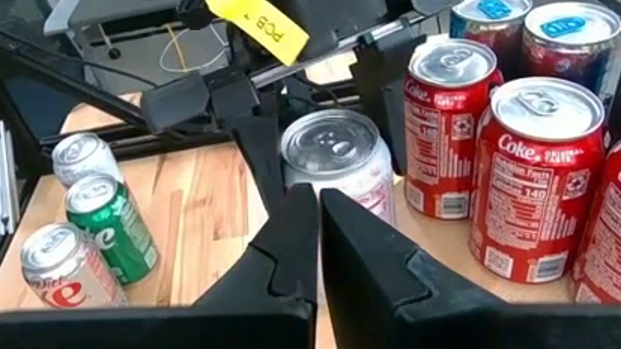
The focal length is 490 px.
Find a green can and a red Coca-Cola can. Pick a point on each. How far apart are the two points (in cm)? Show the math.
Green can: at (99, 202), depth ~ 48.1 cm
Red Coca-Cola can: at (540, 149), depth ~ 24.5 cm
Gap in the image plane ~ 31.8 cm
Depth gap = 48.1 - 24.5 = 23.6 cm
Distance = sqrt(gap in the image plane**2 + depth gap**2) = sqrt(31.8**2 + 23.6**2) = 39.6 cm
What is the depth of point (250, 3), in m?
0.19
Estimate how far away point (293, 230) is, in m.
0.08
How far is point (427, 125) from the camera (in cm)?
30.7
